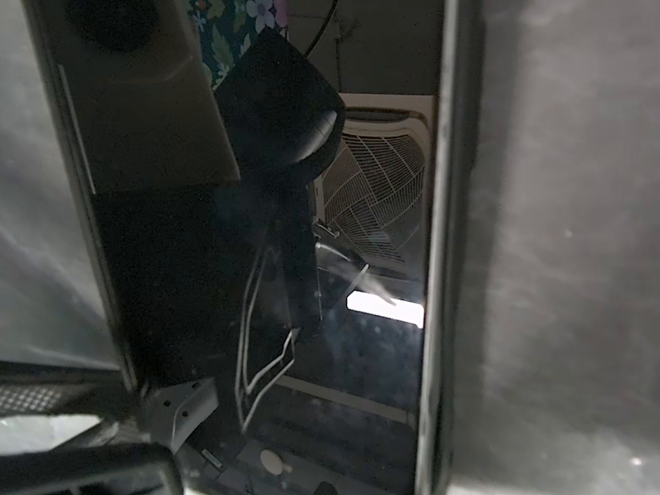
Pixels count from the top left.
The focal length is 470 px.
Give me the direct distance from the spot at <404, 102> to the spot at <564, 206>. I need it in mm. 28 mm.
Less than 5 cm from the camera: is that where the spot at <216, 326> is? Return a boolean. False
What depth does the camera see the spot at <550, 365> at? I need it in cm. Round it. 8 cm.
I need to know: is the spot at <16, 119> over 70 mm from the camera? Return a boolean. True
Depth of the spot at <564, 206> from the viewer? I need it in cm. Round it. 6 cm.
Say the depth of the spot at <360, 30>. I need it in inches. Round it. 3 in.
